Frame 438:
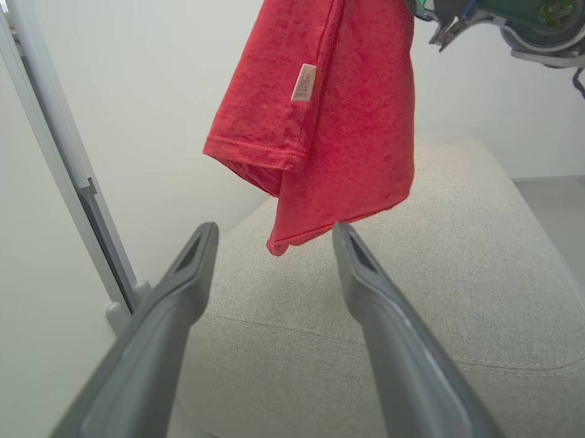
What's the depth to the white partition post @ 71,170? 56.3 centimetres
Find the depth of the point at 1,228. 45.3 centimetres
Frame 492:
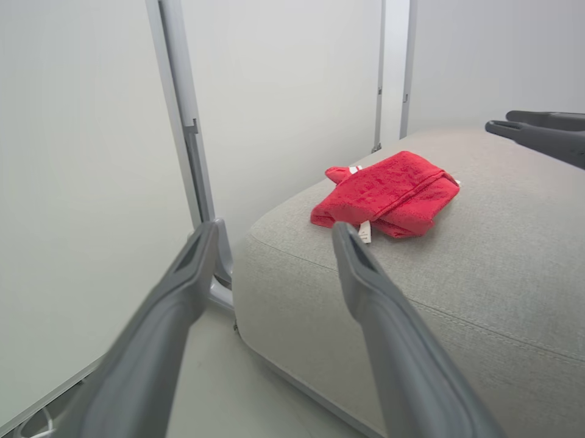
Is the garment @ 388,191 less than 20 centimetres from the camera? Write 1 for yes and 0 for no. 0
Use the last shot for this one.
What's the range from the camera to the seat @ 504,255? 36.3 centimetres
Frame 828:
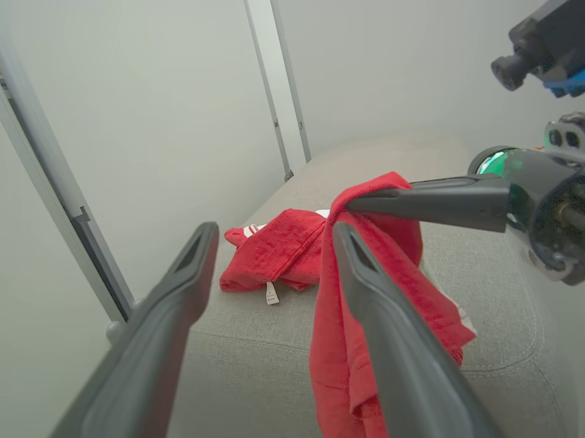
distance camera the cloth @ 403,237 19.0 centimetres
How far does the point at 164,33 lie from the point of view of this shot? 82.1 centimetres
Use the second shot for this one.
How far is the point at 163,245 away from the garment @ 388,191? 53.3 centimetres
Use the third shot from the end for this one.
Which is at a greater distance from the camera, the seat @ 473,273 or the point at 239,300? The point at 239,300
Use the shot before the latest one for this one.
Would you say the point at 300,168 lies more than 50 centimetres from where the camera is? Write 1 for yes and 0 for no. 1
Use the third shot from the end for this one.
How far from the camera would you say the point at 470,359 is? 27.8 centimetres
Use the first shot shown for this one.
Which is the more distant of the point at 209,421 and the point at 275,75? The point at 209,421
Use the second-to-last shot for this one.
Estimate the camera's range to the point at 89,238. 55.3 centimetres
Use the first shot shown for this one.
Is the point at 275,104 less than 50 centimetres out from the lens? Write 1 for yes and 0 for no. 1
